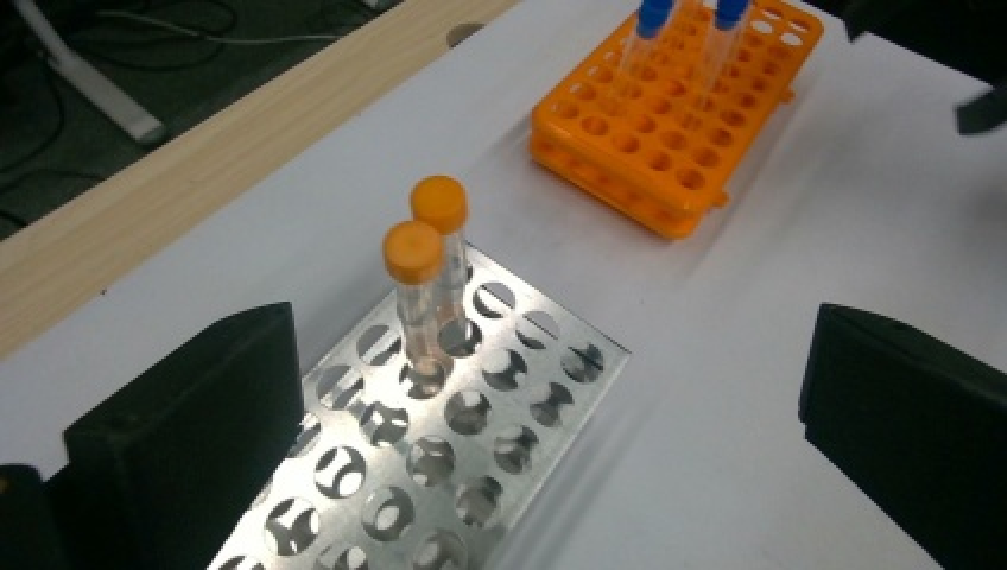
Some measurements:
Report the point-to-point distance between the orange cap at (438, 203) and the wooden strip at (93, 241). 28.8cm
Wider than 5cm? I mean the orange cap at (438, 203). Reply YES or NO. NO
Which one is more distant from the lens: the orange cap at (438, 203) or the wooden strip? The wooden strip
